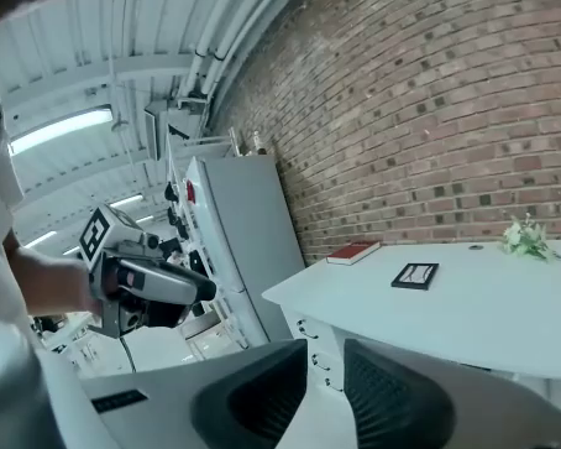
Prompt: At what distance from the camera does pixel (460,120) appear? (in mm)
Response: 468 millimetres.

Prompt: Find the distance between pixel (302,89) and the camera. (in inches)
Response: 42.9 inches.

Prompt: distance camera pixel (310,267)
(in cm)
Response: 93.6 centimetres.

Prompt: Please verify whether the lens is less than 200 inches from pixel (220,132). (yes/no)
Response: Yes.

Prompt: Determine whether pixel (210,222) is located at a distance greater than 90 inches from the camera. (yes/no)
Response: No.

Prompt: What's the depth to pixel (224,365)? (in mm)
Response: 66 millimetres.

